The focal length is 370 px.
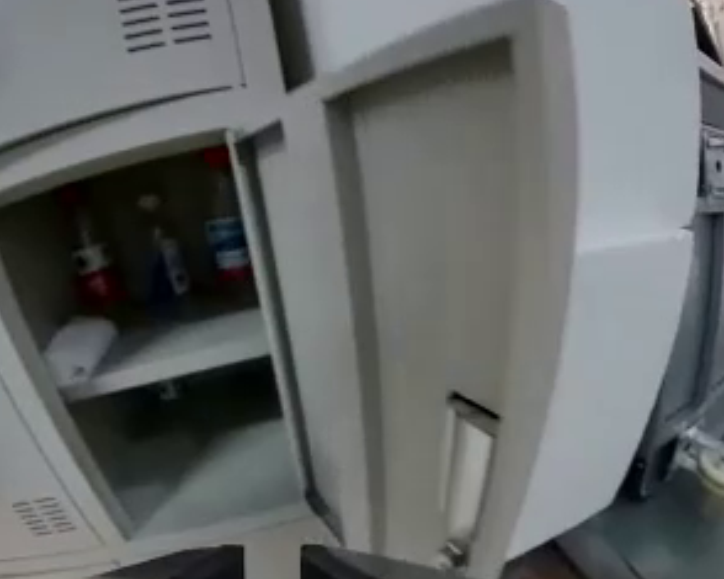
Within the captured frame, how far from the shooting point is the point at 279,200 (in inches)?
11.12

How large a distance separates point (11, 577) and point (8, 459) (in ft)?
0.821

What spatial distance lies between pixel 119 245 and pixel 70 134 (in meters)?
0.332

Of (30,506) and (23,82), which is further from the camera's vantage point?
(30,506)

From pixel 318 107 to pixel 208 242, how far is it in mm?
436

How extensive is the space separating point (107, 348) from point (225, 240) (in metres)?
0.222

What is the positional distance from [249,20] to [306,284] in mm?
219

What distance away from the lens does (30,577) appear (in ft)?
0.946

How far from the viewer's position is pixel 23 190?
0.791ft

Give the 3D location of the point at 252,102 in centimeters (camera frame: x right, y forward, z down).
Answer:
(-8.2, 28.5, -15.4)

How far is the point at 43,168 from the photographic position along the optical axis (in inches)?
9.01

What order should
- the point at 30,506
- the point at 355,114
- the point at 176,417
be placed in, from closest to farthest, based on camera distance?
the point at 355,114
the point at 30,506
the point at 176,417

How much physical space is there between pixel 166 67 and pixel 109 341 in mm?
337

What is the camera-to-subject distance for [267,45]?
0.278 m

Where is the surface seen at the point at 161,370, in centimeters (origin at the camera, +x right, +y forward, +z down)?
(-21.8, 35.9, 8.5)

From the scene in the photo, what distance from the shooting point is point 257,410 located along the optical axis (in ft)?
1.918

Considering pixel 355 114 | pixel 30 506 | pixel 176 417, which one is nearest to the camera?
pixel 355 114

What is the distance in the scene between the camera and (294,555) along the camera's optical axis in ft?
1.378

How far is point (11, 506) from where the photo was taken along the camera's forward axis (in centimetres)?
26.5

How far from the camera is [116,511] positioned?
334mm

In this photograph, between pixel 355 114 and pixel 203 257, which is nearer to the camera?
pixel 355 114

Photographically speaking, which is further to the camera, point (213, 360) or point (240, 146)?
point (213, 360)

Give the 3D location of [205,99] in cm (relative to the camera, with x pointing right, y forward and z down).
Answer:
(-11.6, 27.0, -15.5)
